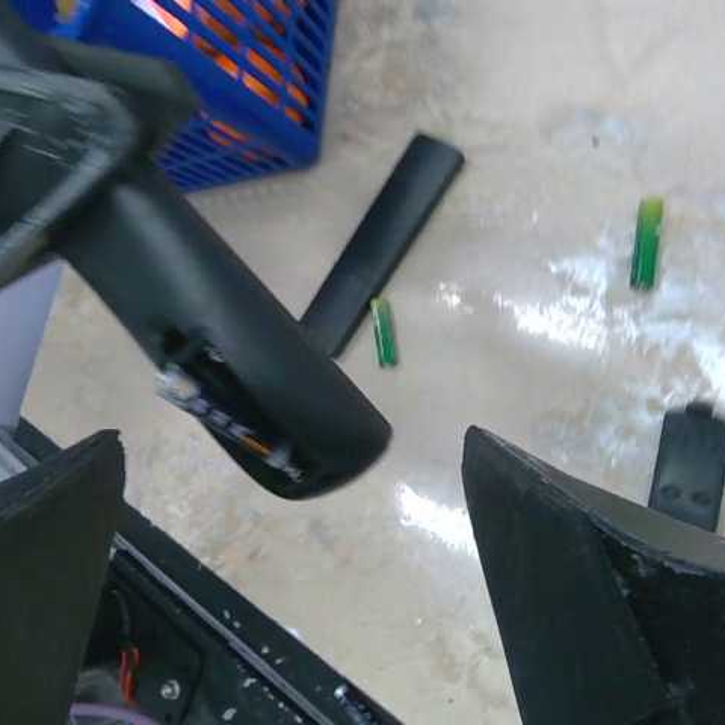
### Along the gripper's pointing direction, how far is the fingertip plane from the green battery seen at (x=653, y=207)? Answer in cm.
16.1 centimetres.

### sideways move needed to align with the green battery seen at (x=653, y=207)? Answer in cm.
Right by 17.3 centimetres.

